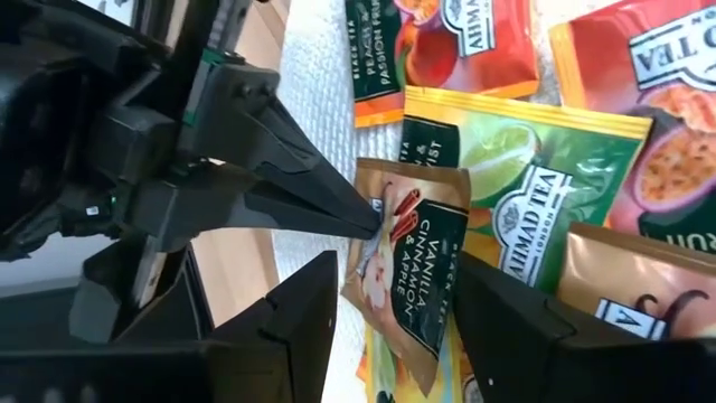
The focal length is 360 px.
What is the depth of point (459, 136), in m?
0.119
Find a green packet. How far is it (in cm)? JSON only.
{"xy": [545, 156], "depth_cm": 9.9}
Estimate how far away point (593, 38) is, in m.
0.091
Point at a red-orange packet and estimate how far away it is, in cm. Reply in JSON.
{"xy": [453, 45], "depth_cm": 12.1}
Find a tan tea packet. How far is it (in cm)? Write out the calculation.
Pixel: (404, 262)
Opposite edges: (392, 351), (415, 164)
Size in pixels = √((415 − 392)² + (351 − 164)²) = 188 px
Physical size ≈ 7.0 cm
Depth = focal length × physical size / size in pixels = 360 × 7.0 / 188 = 13.4 cm
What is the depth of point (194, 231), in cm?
13.8
